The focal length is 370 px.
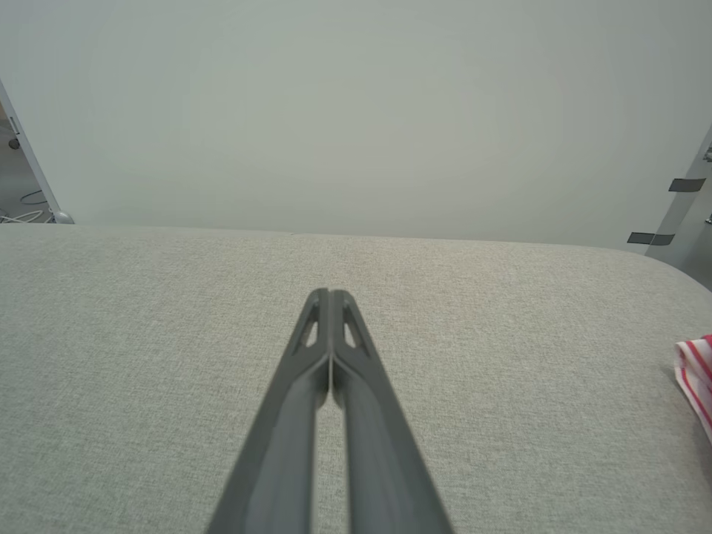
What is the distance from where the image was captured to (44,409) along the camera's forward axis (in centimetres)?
22.9

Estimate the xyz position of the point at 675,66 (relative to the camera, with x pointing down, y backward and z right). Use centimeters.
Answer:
(-25.7, -48.7, 40.8)

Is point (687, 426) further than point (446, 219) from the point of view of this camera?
No

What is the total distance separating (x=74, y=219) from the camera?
0.792m

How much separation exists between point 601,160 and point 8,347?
0.754m

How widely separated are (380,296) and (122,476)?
0.240 m

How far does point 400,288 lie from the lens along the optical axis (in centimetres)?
35.9

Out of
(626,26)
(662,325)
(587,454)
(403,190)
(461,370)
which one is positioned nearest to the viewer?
(587,454)

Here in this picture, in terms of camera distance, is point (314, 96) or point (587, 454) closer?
point (587, 454)

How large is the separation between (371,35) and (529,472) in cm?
53.4

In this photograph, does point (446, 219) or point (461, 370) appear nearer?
point (461, 370)

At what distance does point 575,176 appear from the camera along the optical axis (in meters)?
0.588

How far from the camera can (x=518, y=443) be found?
23.5 cm

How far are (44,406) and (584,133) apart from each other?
2.286ft

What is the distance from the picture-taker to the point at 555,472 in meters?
0.222

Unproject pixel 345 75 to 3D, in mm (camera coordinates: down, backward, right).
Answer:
(-286, -540, -17)

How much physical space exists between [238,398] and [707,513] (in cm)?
28.2

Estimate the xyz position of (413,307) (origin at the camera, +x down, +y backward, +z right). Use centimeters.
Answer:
(3.7, -33.6, 5.1)

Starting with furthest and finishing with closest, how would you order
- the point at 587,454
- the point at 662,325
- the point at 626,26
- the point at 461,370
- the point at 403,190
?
the point at 403,190, the point at 626,26, the point at 662,325, the point at 461,370, the point at 587,454

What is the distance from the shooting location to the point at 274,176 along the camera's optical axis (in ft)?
2.132

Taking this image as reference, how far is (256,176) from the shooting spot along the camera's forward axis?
2.150 ft

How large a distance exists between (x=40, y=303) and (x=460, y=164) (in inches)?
22.90

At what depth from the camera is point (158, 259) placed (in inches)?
15.33
